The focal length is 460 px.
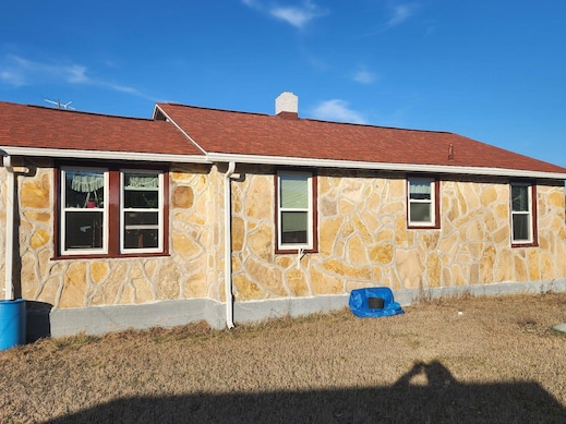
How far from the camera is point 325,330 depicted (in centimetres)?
799

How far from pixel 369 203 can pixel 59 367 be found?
6.71 m

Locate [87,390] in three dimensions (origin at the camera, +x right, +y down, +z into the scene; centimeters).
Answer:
(-224, 205, 517)

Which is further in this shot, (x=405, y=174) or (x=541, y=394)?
(x=405, y=174)

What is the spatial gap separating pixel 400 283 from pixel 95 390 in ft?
22.9

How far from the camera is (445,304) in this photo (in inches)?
404

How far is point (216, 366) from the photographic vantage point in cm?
600

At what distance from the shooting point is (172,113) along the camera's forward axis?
36.7 ft

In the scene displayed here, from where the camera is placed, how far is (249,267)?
8705mm

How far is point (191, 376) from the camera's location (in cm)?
563

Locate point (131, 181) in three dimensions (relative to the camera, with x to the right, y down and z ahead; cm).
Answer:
(-279, -56, 839)

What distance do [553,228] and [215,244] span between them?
915cm

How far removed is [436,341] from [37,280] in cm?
653

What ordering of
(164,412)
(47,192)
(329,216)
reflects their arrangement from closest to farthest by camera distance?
(164,412)
(47,192)
(329,216)

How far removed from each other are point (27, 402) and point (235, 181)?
16.5 feet

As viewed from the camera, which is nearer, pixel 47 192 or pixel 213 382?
pixel 213 382

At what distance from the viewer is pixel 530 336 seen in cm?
735

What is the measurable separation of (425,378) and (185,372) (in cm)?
295

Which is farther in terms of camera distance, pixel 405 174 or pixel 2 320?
pixel 405 174

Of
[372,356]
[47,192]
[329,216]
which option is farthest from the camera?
[329,216]

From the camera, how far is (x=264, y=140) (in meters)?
10.1

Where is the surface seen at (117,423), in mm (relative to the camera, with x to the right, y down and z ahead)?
(-1573, 2007, 4280)

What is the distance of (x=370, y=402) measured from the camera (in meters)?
4.76
